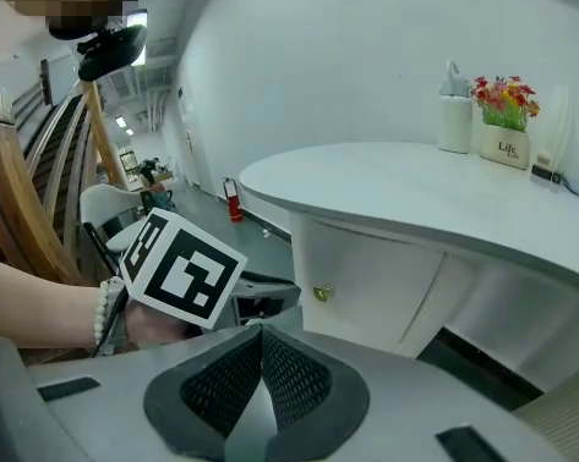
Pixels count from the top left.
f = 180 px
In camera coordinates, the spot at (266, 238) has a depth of 153.5 cm.
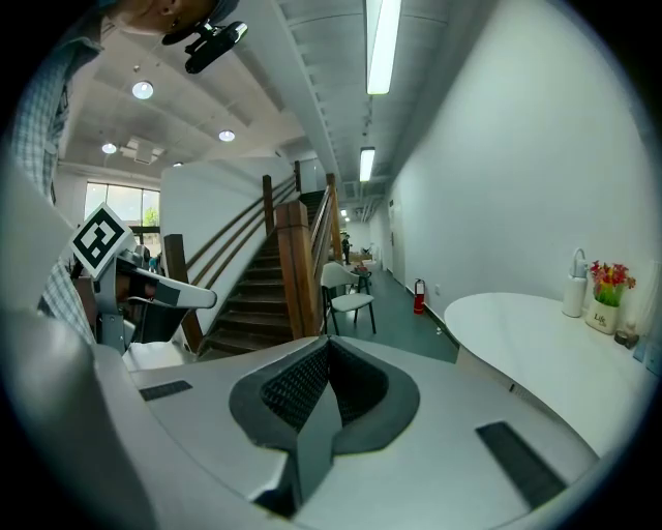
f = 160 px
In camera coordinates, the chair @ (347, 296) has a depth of 165.8 cm.
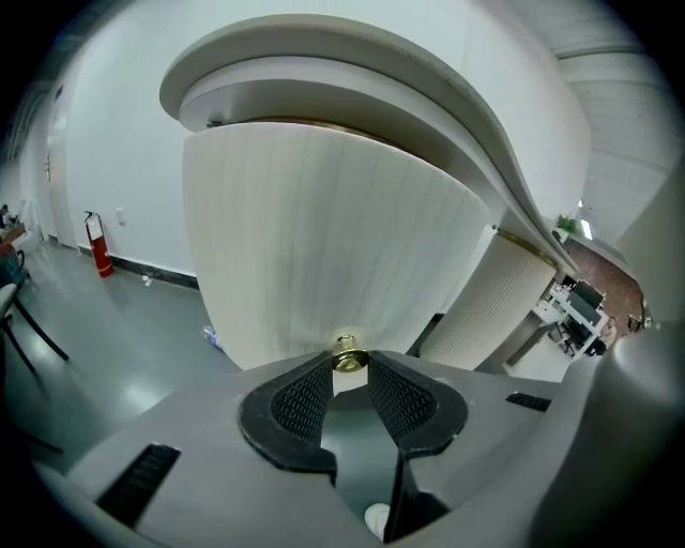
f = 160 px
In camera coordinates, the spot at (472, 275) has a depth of 57.3 cm.
